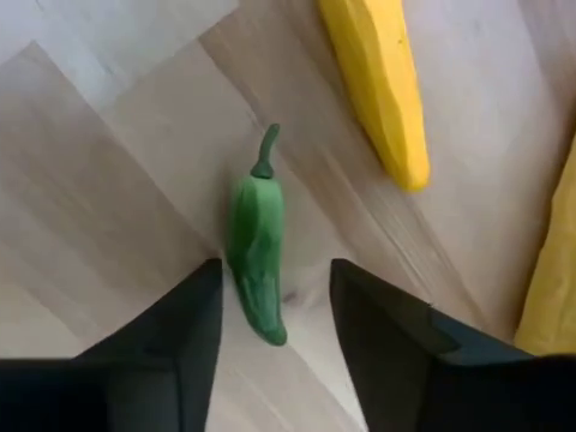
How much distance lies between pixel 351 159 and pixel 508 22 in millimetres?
60

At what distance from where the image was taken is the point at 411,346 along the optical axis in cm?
6.9

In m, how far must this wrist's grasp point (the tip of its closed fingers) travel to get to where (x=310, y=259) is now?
0.013

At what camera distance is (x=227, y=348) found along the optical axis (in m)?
0.119

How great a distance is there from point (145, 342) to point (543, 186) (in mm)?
136

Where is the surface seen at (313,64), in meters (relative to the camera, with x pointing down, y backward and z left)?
(-0.040, -0.104, -0.007)

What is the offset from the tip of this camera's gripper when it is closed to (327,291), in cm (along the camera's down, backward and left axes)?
(0.6, -1.4, -1.3)

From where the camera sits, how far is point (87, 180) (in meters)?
0.094

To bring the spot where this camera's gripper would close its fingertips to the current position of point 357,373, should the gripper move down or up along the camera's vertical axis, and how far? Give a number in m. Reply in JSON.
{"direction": "down", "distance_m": 0.018}

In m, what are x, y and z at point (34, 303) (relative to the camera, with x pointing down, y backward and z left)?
(0.023, -0.098, 0.068)

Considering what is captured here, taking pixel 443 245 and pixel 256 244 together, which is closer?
pixel 256 244

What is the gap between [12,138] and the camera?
0.285 feet

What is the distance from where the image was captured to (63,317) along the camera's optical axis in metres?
0.101

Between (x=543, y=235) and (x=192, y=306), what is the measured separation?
128 millimetres

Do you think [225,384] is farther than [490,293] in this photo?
No

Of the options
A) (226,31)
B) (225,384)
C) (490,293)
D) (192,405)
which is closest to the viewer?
(192,405)

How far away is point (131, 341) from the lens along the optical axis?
0.060 meters

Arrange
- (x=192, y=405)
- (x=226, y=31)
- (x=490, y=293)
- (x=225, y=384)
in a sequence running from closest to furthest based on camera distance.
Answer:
(x=192, y=405) → (x=226, y=31) → (x=225, y=384) → (x=490, y=293)

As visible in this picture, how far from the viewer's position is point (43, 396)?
32mm

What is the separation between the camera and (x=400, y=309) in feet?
0.254

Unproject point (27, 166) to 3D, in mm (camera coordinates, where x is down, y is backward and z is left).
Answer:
(-12, -89, 64)

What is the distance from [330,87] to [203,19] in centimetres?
3.7

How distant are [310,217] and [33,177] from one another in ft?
0.244

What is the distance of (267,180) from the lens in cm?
9.8

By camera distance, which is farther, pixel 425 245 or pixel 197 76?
pixel 425 245

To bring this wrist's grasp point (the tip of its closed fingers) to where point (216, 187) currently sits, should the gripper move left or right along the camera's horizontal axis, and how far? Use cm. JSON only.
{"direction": "left", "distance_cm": 1.9}

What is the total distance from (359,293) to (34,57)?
9.2 centimetres
